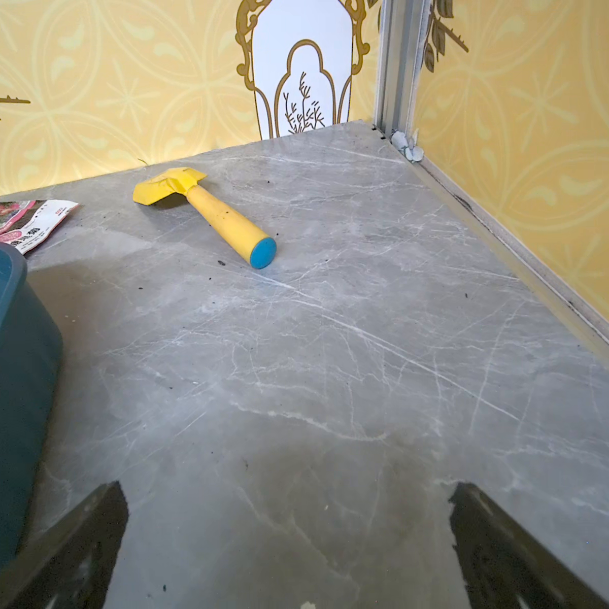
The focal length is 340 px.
Prompt: Estimate the distance from the fingertips to the teal box @ (9, 337).
Response: 0.152 m

